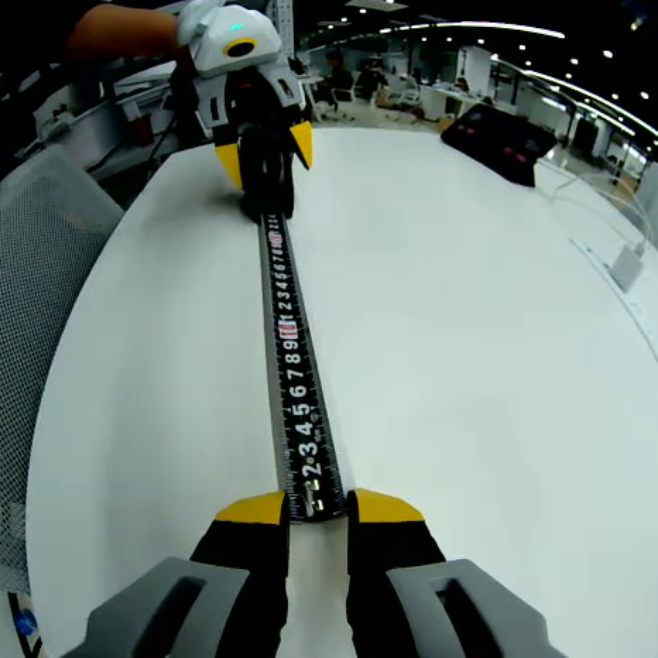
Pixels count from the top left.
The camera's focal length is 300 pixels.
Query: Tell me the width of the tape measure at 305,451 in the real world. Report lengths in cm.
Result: 2.6 centimetres
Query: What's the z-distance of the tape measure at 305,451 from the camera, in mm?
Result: 130 millimetres
